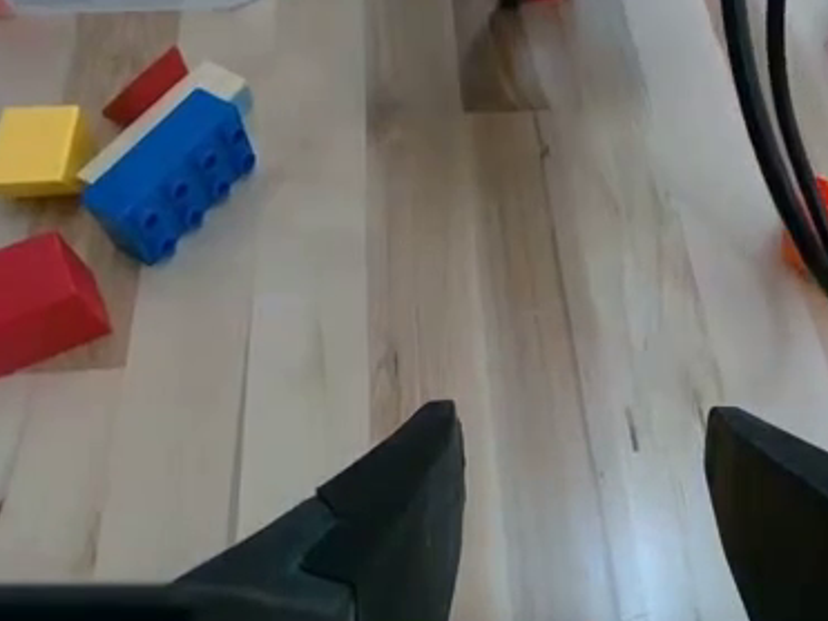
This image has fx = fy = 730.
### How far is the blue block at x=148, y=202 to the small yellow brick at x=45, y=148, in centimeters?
5.8 cm

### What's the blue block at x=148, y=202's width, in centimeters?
3.4 cm

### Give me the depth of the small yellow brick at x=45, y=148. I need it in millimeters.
281 mm

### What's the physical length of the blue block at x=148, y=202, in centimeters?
6.5 cm

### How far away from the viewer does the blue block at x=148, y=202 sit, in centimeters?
26.4 cm

